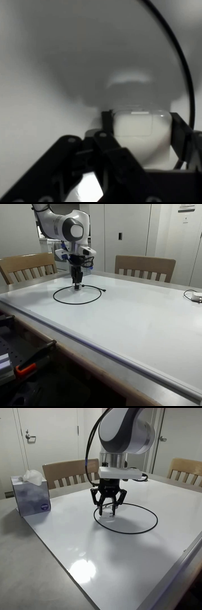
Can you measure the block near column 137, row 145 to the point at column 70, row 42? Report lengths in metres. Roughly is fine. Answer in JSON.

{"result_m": 0.10}

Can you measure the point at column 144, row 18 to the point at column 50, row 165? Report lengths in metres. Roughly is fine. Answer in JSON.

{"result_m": 0.13}

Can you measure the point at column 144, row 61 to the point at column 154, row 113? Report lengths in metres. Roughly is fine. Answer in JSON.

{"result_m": 0.05}

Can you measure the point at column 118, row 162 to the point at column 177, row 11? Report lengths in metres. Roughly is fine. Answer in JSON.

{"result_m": 0.14}

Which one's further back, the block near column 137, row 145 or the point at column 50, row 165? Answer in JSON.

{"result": "block near column 137, row 145"}

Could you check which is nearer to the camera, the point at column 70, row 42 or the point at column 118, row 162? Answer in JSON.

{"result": "point at column 118, row 162"}

